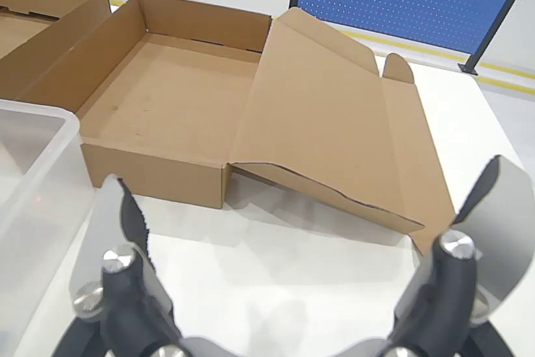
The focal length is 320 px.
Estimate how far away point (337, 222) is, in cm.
33.1
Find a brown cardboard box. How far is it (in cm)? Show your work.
Position in the image: (179, 91)
Opposite edges: (49, 67), (432, 145)
Apparent size = √((432 - 49)² + (145 - 67)²) = 391 px
Physical size ≈ 48.1 cm
Depth = focal length × physical size / apparent size = 320 × 48.1 / 391 = 39.4 cm
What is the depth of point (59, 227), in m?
0.255
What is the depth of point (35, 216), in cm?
21.7
